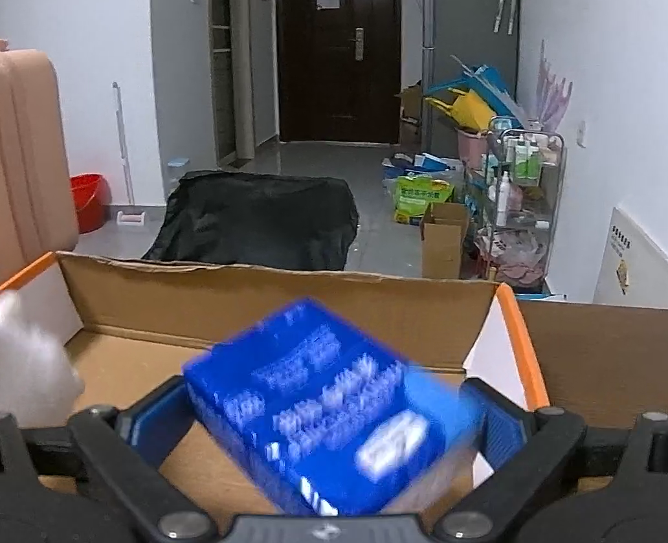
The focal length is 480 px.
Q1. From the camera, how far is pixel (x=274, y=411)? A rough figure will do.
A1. 112 mm.

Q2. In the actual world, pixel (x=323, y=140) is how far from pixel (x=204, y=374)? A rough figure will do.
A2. 4731 mm.

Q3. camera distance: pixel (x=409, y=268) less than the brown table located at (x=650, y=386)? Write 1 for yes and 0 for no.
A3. 0

